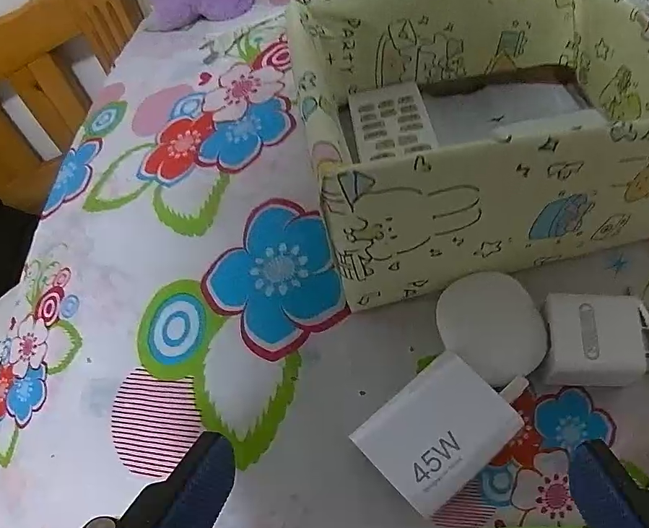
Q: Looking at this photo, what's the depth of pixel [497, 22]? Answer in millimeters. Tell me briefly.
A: Pixel [497, 22] is at a depth of 236 mm.
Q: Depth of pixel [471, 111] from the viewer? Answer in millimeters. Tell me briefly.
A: In camera coordinates, pixel [471, 111] has a depth of 271 mm.
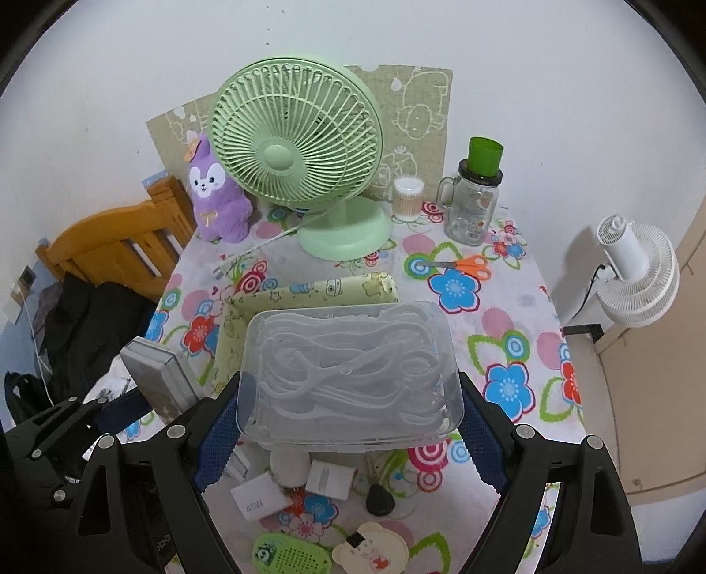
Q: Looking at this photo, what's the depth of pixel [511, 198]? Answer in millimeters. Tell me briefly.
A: Pixel [511, 198] is at a depth of 511 mm.
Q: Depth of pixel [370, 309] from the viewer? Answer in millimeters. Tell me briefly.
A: In camera coordinates, pixel [370, 309] has a depth of 113 mm.
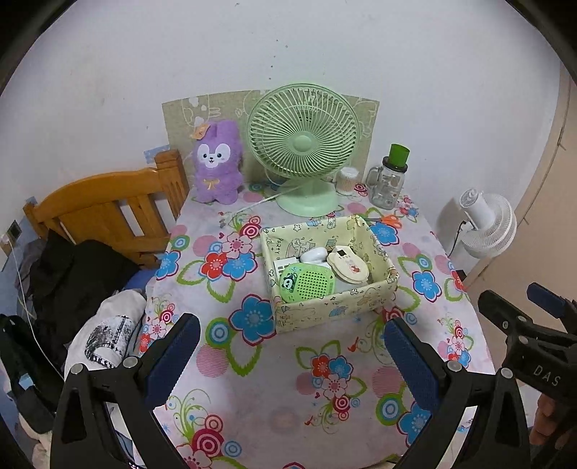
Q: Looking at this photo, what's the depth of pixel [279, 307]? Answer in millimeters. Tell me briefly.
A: Pixel [279, 307] is at a depth of 287 mm.
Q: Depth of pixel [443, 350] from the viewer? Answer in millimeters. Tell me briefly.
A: In camera coordinates, pixel [443, 350] has a depth of 325 mm.
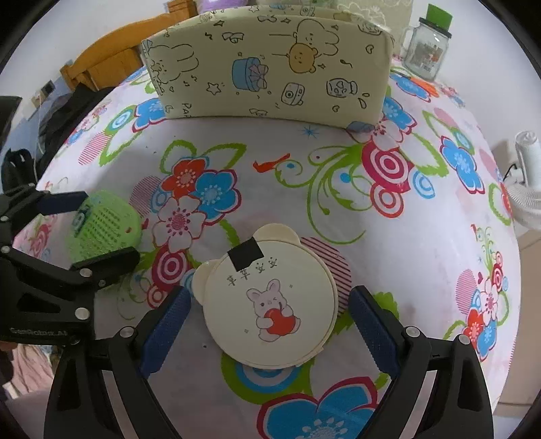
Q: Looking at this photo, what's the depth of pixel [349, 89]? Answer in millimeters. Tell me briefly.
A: Pixel [349, 89] is at a depth of 121 mm.
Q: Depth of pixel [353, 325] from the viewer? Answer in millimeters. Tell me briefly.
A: In camera coordinates, pixel [353, 325] has a depth of 107 mm.
